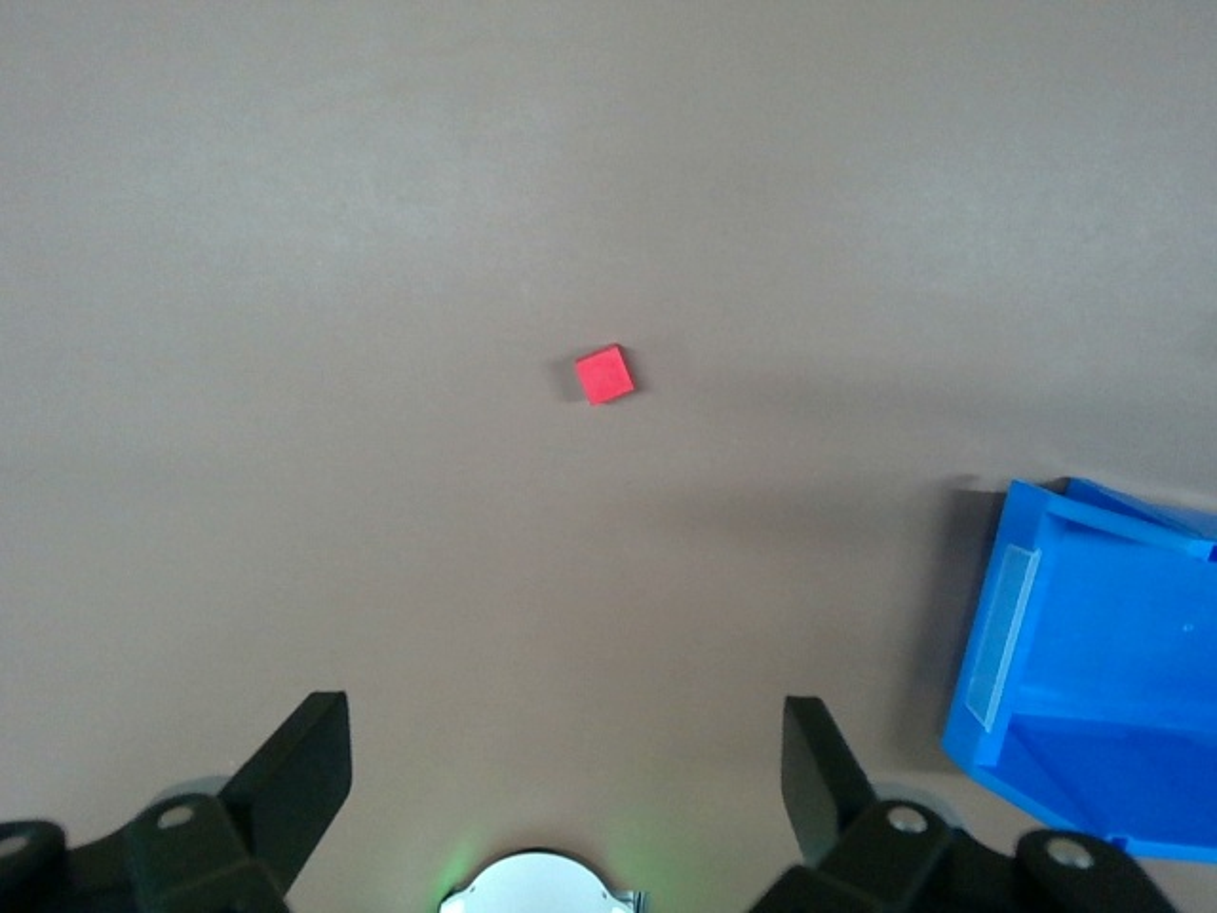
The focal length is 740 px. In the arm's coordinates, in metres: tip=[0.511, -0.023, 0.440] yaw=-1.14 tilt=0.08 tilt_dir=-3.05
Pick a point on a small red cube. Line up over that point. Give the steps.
Small red cube: pixel (601, 371)
Going straight down, the gripper lands at: (615, 455)
Error right in the picture ≈ -0.009 m
Error up in the picture ≈ 0.067 m
Picture right, in the arm's axes = (cos(yaw), sin(yaw)) = (cos(-1.14), sin(-1.14)) = (0.418, -0.909)
Picture up, in the arm's axes = (-sin(yaw), cos(yaw)) = (0.909, 0.418)
Move = error right × picture right + error up × picture up = -0.009 × (0.418, -0.909) + 0.067 × (0.909, 0.418) = (0.057, 0.036) m
New position = tip + move = (0.511, -0.023) + (0.057, 0.036) = (0.568, 0.013) m
Length of the move = √(0.057² + 0.036²) = 0.067 m
Lined up to begin with (within 0.02 m)? 0.067 ≥ 0.02, so no
